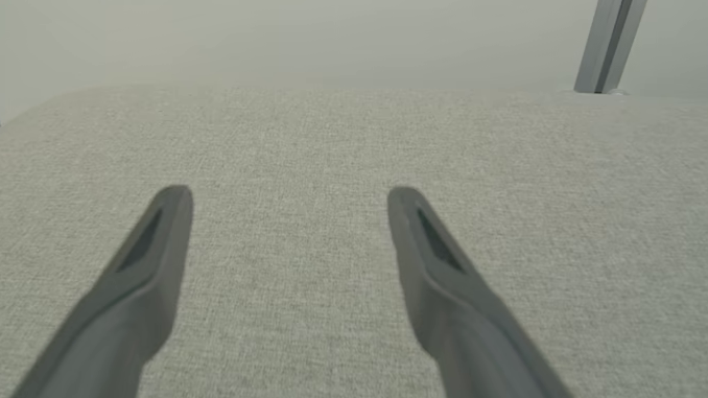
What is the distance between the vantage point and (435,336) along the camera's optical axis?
0.267 feet

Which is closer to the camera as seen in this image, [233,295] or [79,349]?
[79,349]

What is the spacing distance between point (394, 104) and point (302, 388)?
27.2 centimetres

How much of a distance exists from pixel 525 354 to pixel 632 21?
772mm

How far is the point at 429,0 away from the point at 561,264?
1.740ft

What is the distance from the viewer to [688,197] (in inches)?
12.01

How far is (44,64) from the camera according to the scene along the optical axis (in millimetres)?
816

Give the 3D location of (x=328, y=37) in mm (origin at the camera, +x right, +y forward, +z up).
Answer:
(-37, 741, 237)

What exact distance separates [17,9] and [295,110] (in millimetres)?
646

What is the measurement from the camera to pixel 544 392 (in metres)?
0.066

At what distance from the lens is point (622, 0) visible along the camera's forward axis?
2.265 ft

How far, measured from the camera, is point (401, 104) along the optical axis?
0.423 m

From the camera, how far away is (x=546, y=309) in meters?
0.237

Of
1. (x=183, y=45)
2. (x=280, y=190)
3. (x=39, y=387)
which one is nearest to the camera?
(x=39, y=387)

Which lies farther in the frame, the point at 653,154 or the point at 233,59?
the point at 233,59

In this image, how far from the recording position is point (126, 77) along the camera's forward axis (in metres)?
0.815

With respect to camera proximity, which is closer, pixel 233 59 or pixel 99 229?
pixel 99 229

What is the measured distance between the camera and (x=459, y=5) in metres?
0.699

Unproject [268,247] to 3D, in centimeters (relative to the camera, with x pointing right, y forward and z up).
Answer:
(-4.4, 26.7, -2.5)

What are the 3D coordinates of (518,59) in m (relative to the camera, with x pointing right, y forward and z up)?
(0.230, 0.735, 0.197)

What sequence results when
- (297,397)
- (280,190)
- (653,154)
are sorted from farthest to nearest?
(653,154)
(280,190)
(297,397)

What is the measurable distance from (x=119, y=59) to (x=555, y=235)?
0.751 meters

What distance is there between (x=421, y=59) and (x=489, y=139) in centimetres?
41.4
